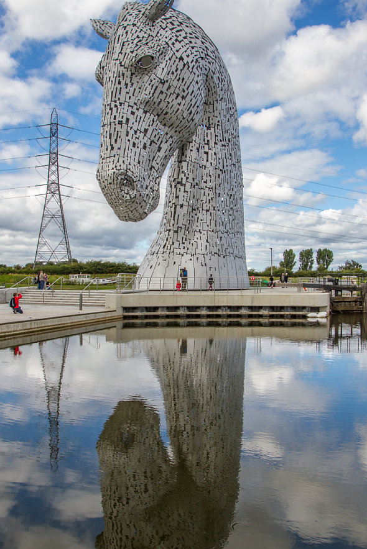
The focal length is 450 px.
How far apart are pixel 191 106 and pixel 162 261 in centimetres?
691

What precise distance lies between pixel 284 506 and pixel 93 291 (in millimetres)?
20857

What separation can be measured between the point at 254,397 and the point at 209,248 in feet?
48.7

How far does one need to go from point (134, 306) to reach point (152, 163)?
5998 millimetres

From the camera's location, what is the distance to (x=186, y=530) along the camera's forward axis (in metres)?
3.36

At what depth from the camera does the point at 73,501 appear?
146 inches

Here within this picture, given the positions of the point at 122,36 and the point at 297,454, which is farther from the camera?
the point at 122,36

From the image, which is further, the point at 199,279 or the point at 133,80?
the point at 199,279

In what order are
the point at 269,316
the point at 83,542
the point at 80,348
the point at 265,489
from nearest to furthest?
the point at 83,542, the point at 265,489, the point at 80,348, the point at 269,316

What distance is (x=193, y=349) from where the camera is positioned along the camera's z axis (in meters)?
11.3

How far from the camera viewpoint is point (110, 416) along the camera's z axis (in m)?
5.82

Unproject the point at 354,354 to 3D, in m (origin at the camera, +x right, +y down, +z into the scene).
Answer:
(4.26, 2.01, 11.29)

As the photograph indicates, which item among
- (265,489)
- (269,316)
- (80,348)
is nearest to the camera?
(265,489)

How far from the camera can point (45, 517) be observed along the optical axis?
345 centimetres

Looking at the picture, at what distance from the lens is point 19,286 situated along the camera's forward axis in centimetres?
2677

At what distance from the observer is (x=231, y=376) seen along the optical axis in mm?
8329

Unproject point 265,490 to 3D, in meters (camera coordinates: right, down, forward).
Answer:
(0.71, 1.89, 3.93)

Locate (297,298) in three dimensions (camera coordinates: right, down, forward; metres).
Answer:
(5.08, 1.08, 20.33)

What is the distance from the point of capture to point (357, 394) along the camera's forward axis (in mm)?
7185

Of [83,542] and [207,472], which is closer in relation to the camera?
[83,542]

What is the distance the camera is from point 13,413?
5894 mm

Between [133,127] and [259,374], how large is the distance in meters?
12.0

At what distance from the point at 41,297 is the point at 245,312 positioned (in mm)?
10075
